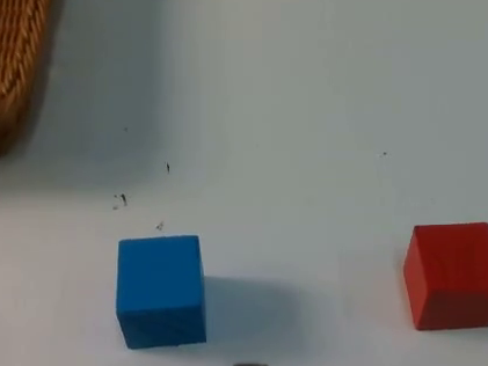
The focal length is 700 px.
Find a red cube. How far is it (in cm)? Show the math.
Pixel: (454, 275)
Opposite edges: (452, 225), (458, 328)
Span in pixels = sqrt((458 - 452)^2 + (328 - 225)^2) = 103 px
True span: about 6.7 cm
Distance from the camera = focal length * true span / span in pixels = 700 * 6.7 / 103 = 45.5 cm
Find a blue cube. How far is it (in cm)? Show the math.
Pixel: (161, 272)
Opposite edges: (157, 238), (161, 346)
Span in pixels = sqrt((161 - 157)^2 + (346 - 238)^2) = 108 px
True span: about 6.8 cm
Distance from the camera = focal length * true span / span in pixels = 700 * 6.8 / 108 = 44.1 cm
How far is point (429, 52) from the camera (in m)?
0.624
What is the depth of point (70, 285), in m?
0.476
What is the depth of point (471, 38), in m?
0.636
